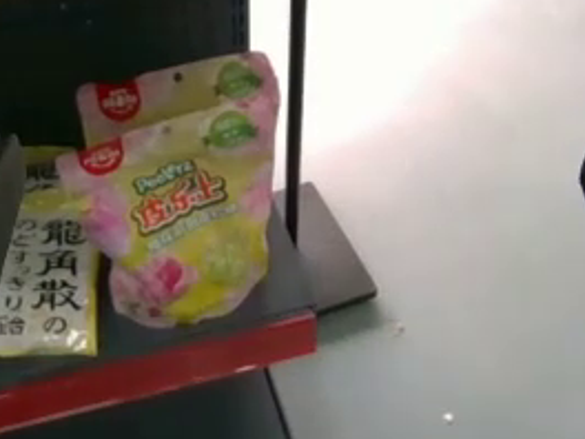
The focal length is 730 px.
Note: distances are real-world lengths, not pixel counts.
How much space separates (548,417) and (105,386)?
0.976 meters

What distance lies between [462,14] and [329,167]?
79.6 centimetres

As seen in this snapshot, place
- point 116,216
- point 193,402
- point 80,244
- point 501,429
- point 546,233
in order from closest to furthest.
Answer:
point 116,216 → point 80,244 → point 193,402 → point 501,429 → point 546,233

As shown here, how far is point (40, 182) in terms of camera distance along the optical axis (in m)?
0.780

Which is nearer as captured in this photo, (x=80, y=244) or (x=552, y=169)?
(x=80, y=244)

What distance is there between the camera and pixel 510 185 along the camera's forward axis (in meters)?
1.755

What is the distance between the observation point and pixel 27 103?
2.665 feet

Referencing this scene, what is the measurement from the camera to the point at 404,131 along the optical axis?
6.072 feet

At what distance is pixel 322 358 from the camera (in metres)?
1.401

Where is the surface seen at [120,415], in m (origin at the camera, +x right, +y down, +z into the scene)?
(-0.254, 0.287, 1.068)

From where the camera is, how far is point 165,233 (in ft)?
2.060

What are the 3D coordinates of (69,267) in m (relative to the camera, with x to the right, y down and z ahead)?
(-0.221, 0.047, 0.710)

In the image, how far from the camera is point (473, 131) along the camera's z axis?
1.871 m

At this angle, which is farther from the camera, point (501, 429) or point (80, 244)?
point (501, 429)

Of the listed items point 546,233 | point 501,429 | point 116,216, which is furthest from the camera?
point 546,233

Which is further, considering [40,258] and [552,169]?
[552,169]

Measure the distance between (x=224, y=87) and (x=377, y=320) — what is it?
0.928 metres

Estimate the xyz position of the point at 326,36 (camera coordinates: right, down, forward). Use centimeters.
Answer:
(9.4, -52.5, 208.6)

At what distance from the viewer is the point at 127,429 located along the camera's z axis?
1.058 m

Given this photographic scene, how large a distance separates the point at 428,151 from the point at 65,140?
44.45 inches

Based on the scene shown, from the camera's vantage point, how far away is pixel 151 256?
63.0 cm

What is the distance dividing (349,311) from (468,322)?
0.240 m

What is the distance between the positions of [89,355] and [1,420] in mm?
96
